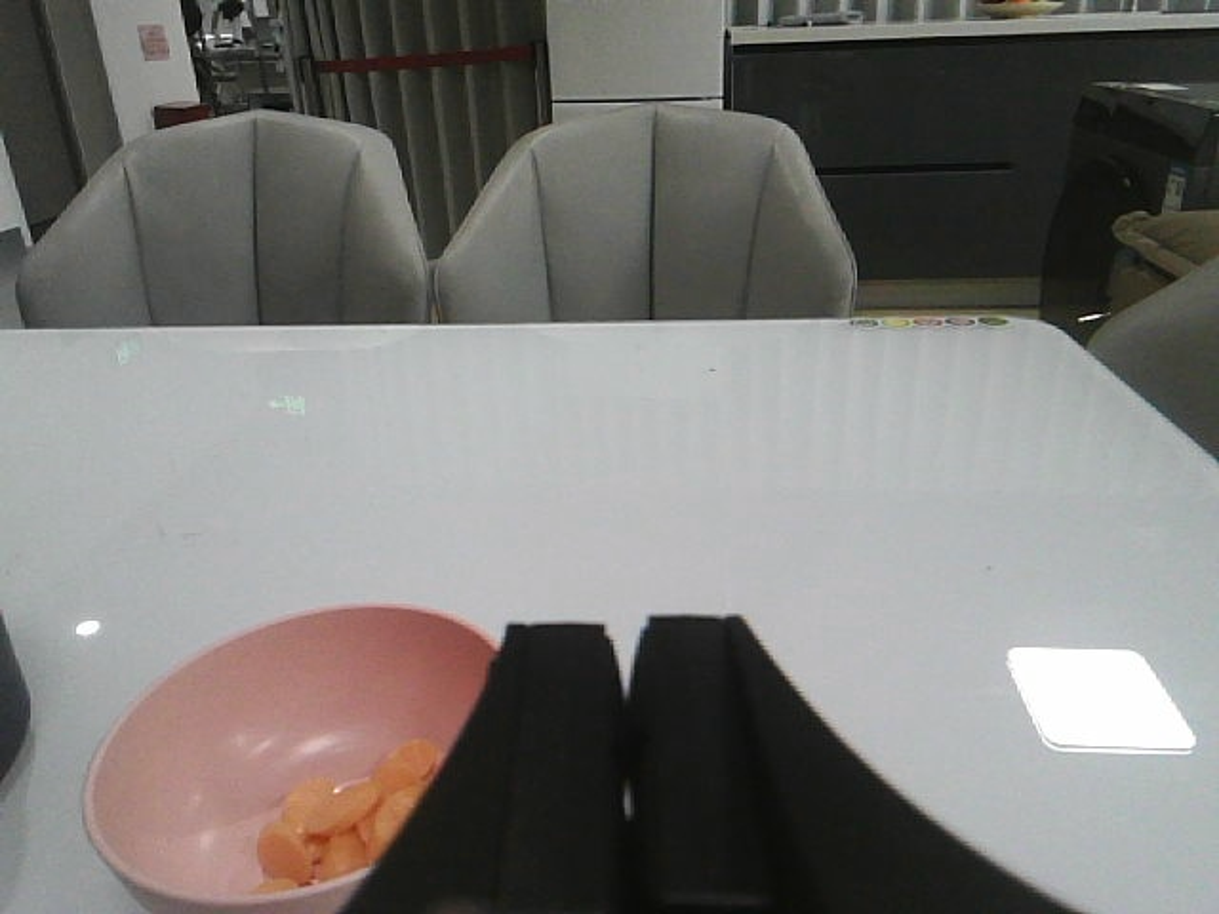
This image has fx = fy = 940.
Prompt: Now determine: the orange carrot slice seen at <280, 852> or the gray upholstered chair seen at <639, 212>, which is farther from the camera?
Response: I'd go with the gray upholstered chair.

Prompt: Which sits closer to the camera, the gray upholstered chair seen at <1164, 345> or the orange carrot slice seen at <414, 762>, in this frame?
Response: The closer one is the orange carrot slice.

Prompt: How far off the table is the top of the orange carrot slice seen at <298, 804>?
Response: Its top is 22 mm up.

